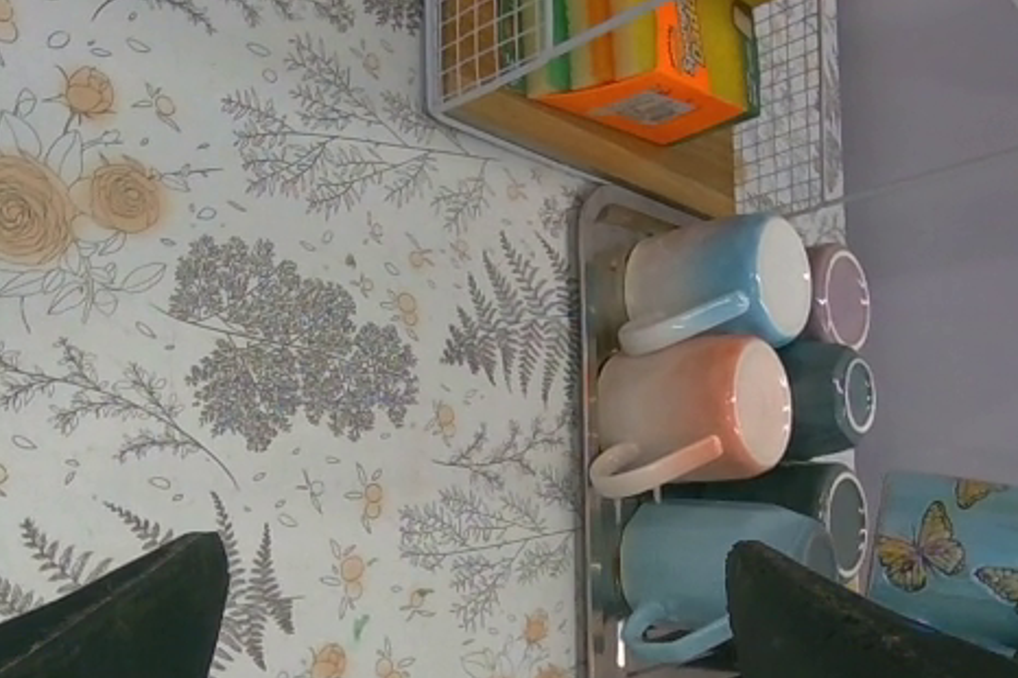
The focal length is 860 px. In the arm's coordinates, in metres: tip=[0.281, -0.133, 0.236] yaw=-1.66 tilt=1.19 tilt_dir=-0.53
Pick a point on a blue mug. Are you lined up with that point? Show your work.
Blue mug: pixel (676, 543)
Spot straight below the gripper: (29, 554)
Gap right in the picture: about 0.346 m
Gap up in the picture: about 0.008 m
Picture right, in the arm's axes = (cos(yaw), sin(yaw)) = (cos(-1.66), sin(-1.66)) = (-0.089, -0.996)
Picture up, in the arm's axes = (-sin(yaw), cos(yaw)) = (0.996, -0.089)
Move = gap right * picture right + gap up * picture up = 0.346 * (-0.089, -0.996) + 0.008 * (0.996, -0.089) = (-0.023, -0.345) m
Goal = tip + move = (0.281, -0.133) + (-0.023, -0.345) = (0.258, -0.478) m
Length of the move = sqrt((-0.023)^2 + (-0.345)^2) = 0.346 m
Lined up (within 0.02 m)? 0.346 >= 0.02, so no
